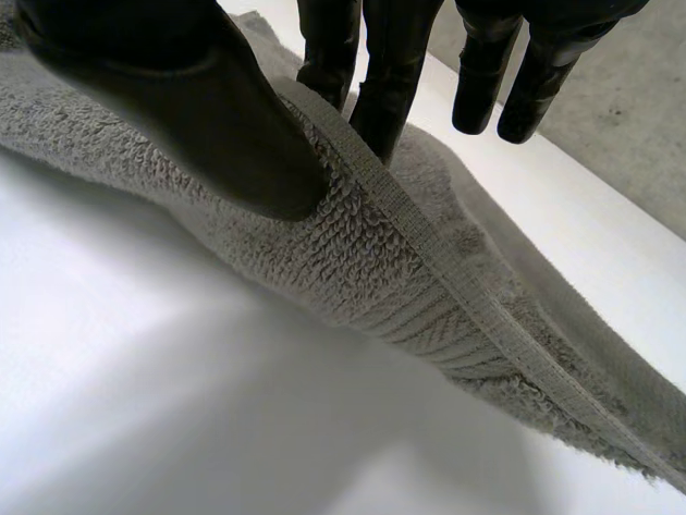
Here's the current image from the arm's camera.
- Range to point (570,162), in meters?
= 0.59
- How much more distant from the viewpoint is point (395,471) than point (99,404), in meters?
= 0.03
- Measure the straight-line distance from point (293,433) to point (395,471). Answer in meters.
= 0.05
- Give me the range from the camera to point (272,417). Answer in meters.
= 0.20
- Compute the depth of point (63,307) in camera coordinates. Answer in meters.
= 0.19
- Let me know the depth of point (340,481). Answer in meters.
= 0.20
